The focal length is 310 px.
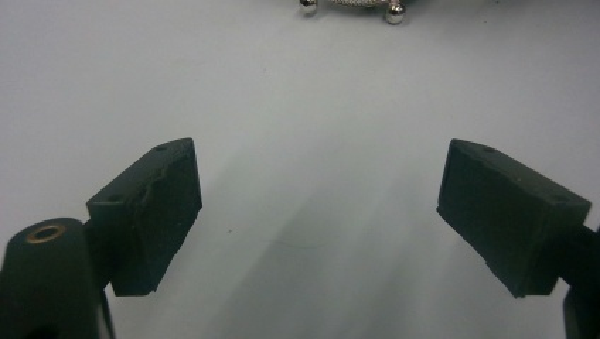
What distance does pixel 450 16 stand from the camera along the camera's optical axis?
0.196 meters

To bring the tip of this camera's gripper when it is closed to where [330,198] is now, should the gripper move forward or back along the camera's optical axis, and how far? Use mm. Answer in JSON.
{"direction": "forward", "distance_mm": 27}

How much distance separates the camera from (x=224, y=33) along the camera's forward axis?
20.8cm

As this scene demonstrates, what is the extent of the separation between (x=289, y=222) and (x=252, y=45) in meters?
0.125

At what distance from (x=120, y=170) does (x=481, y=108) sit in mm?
184

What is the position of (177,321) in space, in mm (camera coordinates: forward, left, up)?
(113, 46, -56)

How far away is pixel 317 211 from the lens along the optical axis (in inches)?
5.21

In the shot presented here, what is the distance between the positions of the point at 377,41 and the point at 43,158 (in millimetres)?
201

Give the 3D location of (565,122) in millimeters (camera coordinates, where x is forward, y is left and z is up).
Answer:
(144, -126, 23)

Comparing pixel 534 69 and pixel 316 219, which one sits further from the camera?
pixel 534 69

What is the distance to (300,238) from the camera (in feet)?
0.416

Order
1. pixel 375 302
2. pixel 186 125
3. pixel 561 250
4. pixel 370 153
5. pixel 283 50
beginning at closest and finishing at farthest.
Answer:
1. pixel 561 250
2. pixel 375 302
3. pixel 370 153
4. pixel 186 125
5. pixel 283 50

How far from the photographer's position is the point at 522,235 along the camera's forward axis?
0.231 ft

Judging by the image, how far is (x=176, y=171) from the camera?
0.083 meters

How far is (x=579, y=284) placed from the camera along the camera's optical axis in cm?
6.2

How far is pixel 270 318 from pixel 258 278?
0.60 inches

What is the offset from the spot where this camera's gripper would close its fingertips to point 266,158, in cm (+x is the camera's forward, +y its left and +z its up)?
(4.2, 2.1, 0.1)

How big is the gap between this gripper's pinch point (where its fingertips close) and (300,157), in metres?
0.041

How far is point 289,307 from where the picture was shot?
11.3cm

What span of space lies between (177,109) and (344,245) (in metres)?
0.119

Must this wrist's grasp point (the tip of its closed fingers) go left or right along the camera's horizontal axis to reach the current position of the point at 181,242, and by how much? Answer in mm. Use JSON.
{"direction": "left", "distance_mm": 38}

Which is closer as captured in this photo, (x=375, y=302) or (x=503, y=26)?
(x=375, y=302)

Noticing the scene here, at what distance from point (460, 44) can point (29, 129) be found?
0.843ft

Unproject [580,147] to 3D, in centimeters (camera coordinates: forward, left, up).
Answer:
(13.7, -12.6, 1.0)

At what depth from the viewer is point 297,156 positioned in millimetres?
149

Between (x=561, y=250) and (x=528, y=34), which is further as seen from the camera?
(x=528, y=34)

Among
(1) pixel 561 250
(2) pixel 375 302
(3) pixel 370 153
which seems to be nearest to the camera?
(1) pixel 561 250
